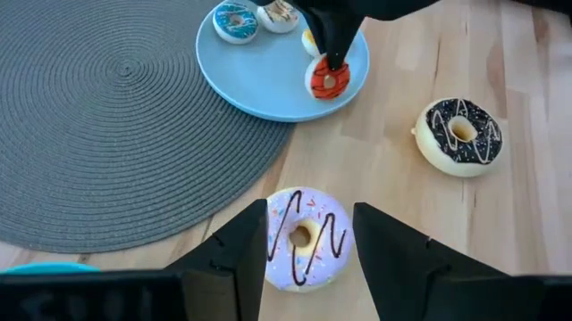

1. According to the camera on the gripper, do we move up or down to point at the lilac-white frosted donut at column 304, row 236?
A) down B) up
A
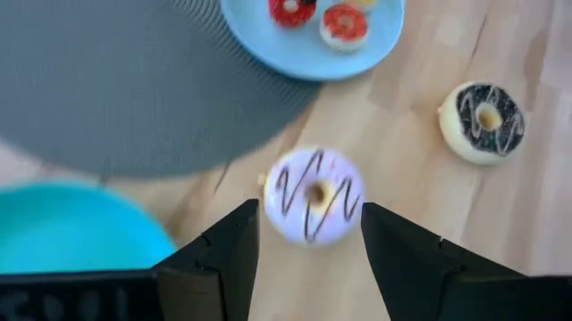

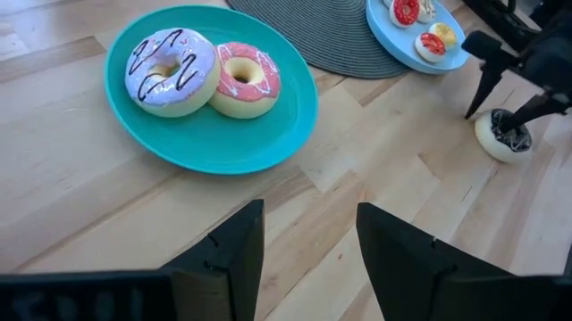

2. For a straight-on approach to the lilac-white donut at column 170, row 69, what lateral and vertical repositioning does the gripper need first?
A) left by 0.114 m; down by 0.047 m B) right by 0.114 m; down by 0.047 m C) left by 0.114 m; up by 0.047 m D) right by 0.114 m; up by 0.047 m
C
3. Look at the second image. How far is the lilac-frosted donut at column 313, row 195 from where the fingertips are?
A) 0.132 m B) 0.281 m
A
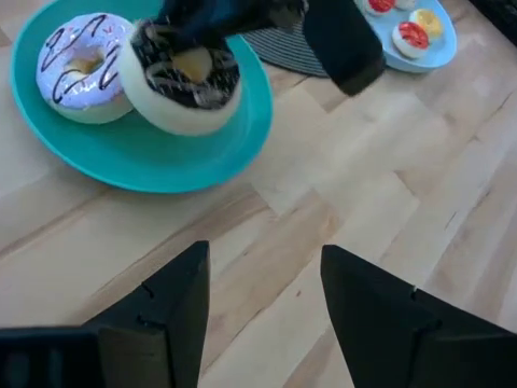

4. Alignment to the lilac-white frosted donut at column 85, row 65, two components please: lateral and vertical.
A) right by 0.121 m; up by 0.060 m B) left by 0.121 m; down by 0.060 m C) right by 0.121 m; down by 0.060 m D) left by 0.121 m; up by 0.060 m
D
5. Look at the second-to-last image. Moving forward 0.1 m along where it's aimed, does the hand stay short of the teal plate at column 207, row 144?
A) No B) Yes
B
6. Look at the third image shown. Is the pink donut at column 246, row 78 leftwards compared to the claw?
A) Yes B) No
A
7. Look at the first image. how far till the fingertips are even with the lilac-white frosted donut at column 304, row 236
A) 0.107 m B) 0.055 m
A
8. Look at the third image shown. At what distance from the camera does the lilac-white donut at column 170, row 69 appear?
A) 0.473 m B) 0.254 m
B
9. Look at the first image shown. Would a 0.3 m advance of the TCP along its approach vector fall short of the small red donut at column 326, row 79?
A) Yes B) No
B
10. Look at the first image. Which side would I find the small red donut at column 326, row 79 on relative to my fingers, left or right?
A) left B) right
B
